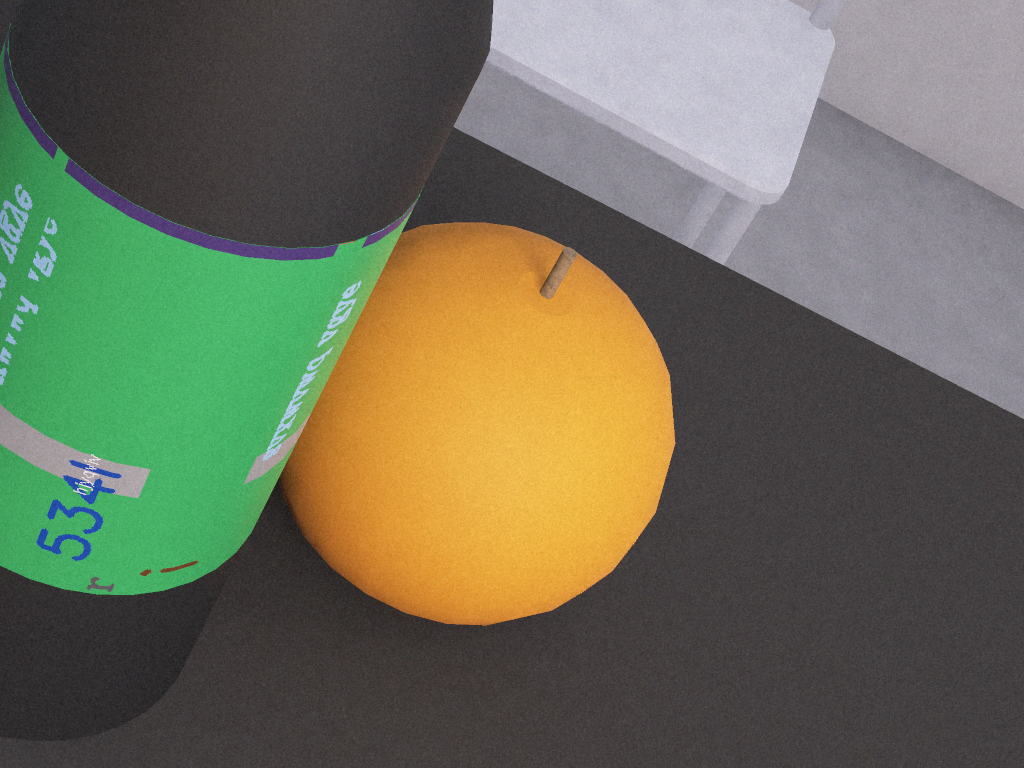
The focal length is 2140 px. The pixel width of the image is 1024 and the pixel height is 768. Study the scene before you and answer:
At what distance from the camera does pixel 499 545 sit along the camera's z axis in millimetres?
361

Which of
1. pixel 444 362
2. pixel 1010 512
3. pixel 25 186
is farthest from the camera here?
pixel 1010 512

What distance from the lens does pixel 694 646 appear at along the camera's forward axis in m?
0.424

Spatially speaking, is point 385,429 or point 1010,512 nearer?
point 385,429

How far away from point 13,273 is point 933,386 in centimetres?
28.4

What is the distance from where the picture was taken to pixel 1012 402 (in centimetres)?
311.4

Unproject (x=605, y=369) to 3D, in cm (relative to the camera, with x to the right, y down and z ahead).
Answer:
(1.6, -0.2, 36.6)

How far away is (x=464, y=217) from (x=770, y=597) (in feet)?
0.373

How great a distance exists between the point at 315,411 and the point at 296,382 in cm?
6.2

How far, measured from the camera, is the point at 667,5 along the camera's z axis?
256.6cm

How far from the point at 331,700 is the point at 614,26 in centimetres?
216.4

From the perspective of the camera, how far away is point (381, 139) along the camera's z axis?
0.269 m

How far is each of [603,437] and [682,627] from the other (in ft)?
0.252

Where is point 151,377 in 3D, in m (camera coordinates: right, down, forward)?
(-0.049, -0.001, 0.291)

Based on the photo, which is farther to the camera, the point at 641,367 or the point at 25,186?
the point at 641,367

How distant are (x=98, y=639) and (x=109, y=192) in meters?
0.089

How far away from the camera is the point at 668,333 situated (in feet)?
1.606

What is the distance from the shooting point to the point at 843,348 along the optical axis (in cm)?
51.2

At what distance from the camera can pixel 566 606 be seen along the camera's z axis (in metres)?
0.418

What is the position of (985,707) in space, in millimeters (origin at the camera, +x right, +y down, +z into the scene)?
(99, 67, 446)

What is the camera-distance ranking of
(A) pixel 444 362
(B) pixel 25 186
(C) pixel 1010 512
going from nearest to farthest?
(B) pixel 25 186 → (A) pixel 444 362 → (C) pixel 1010 512

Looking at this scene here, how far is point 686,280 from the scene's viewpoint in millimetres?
506
